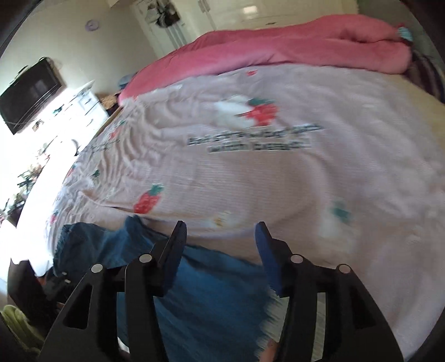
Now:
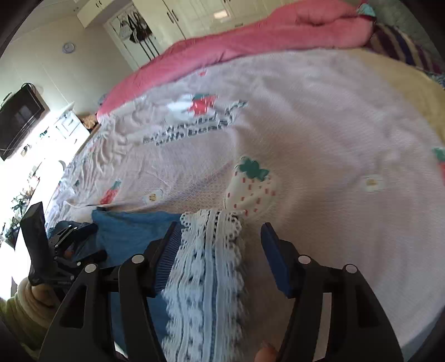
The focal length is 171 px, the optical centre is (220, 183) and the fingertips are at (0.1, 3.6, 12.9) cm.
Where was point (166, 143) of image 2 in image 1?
[223, 152]
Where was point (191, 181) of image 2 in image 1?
[270, 212]
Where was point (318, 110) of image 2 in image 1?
[385, 153]
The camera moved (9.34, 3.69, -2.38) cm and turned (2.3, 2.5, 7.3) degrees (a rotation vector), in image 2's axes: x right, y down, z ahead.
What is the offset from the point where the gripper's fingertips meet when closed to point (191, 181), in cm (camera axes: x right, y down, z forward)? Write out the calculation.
Same point in image 1: (270, 212)
Lens distortion: small
Corrected for the turn = (270, 212) rotated by (-2.3, -2.5, -7.3) degrees = (266, 213)
Parallax in x = 266 - 191 = 75 px
Pixels from centre = 266 - 220 = 46 px
Depth = (focal length * move right - pixels from centre * move ahead) / parallax = (171 * 9.34 - 46 * (-2.38)) / 75 = (1597.14 - (-109.48)) / 75 = 1706.62 / 75 = 22.8 cm
Right of the camera = (x - centre x) * depth / focal length = (191 - 220) * 22.8 / 171 = -3.9 cm
Down from the camera = (y - centre y) * depth / focal length = (181 - 183) * 22.8 / 171 = -0.3 cm
From the fingertips = (right, down, depth) - fingertips = (-3.9, -0.3, 22.8) - (0.1, 3.6, 12.9) = (-4.0, -3.9, 9.9) cm
Is that point where the fingertips would close? no
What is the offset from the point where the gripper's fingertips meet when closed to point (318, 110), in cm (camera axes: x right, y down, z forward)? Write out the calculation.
Same point in image 1: (385, 153)
Lens distortion: too large to triangulate
Depth ≈ 19.7 cm
Right of the camera ≈ 13.7 cm
Down from the camera ≈ -10.3 cm
From the fingertips = (right, down, depth) - fingertips = (13.7, -10.3, 19.7) - (0.1, 3.6, 12.9) = (13.6, -13.9, 6.8) cm
Is that point where the fingertips would close? no
